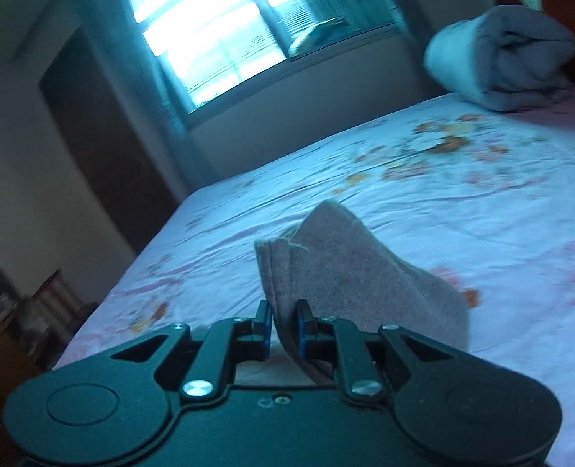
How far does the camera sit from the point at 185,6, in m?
1.480 m
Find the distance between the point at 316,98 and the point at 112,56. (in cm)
146.9 cm
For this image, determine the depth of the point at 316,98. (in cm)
158.6 cm
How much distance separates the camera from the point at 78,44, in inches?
59.4 in
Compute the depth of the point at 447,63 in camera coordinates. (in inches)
29.6 in
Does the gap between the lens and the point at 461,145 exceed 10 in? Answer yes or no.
yes
